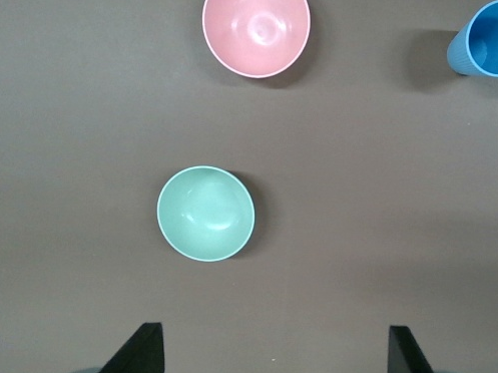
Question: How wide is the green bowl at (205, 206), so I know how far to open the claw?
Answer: Close to 5.2 inches.

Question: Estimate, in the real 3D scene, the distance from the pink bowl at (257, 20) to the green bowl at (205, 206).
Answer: Straight line: 10.7 inches.

